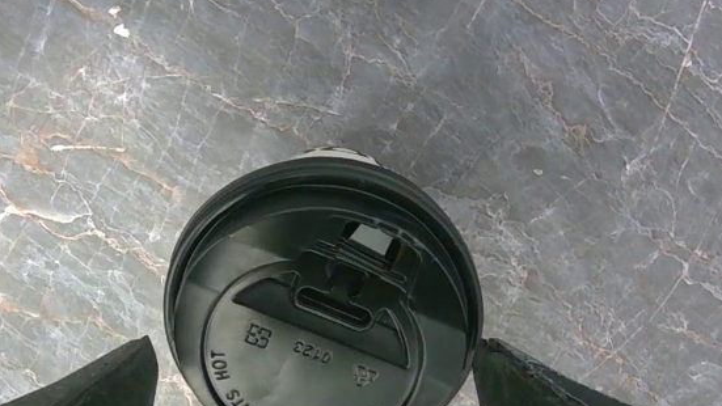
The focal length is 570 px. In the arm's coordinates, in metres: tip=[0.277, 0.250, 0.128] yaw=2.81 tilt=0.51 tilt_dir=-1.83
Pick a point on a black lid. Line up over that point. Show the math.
Black lid: pixel (324, 288)
Going straight down, the gripper lands at: (314, 344)
Error right in the image ~ 0.003 m
Error up in the image ~ 0.017 m
Image right, in the arm's axes = (cos(yaw), sin(yaw)) = (cos(2.81), sin(2.81)) = (-0.946, 0.326)
Image up, in the arm's axes = (-sin(yaw), cos(yaw)) = (-0.326, -0.946)
Move = error right * image right + error up * image up = 0.003 * (-0.946, 0.326) + 0.017 * (-0.326, -0.946) = (-0.008, -0.015) m
New position = tip + move = (0.277, 0.250) + (-0.008, -0.015) = (0.269, 0.235) m
Distance to move = sqrt((-0.008)**2 + (-0.015)**2) = 0.017 m
Lined up before moving (within 0.02 m)? 0.017 < 0.02, so yes
